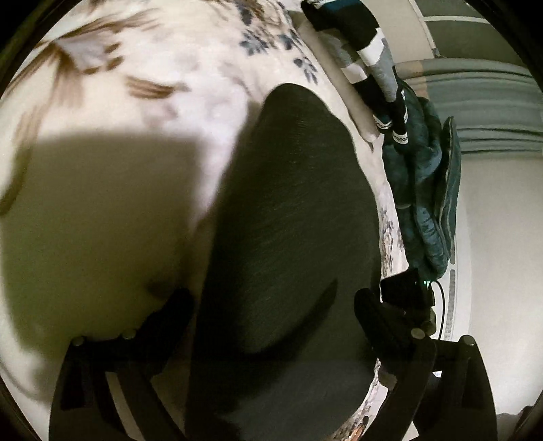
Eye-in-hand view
how far away is the spot at pixel (146, 171) from the camera in this shot
A rough figure will do.
Answer:
It's 75 millimeters away.
Which one is closer to the lens, the spot at pixel (430, 226) or the white floral bedsheet at pixel (163, 85), in this image?
Answer:
The white floral bedsheet at pixel (163, 85) is in front.
What's the distance between the white floral bedsheet at pixel (163, 85) and the spot at pixel (141, 222)? A rough figure will do.
Answer:
Just about 70 millimeters.
Depth of the spot at pixel (158, 70) from the viewer? A rough figure will do.
Answer:
Estimated at 70 millimeters.
I'd like the distance from the camera to the spot at pixel (173, 128). A rough figure will do.
Answer:
Approximately 83 millimeters.
Let me know the depth of the spot at pixel (141, 222). A rough figure will do.
Answer:
74 millimeters.
I'm checking: the spot at pixel (153, 296) further than 170 millimeters from the camera? True or false?
Answer:
False.
